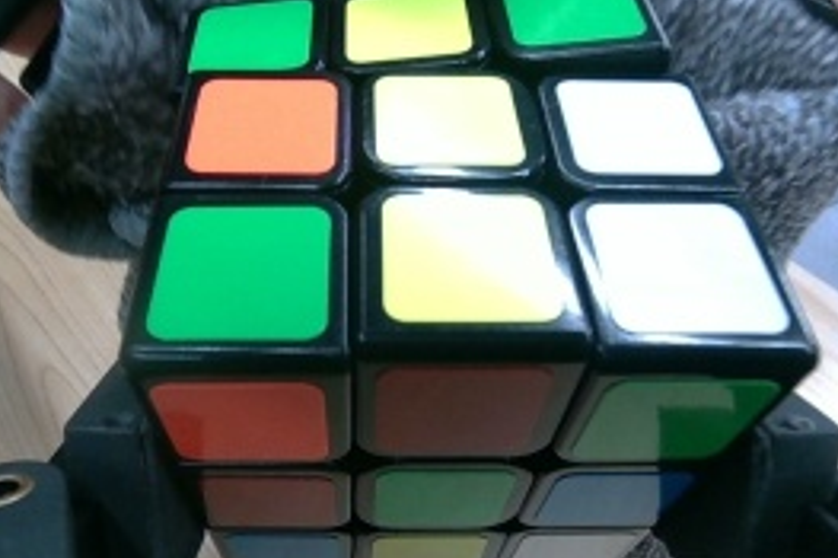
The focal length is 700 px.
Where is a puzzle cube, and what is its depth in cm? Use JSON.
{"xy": [454, 231], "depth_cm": 6.9}
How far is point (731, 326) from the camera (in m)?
0.064
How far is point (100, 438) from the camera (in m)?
0.070
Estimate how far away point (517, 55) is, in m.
0.082
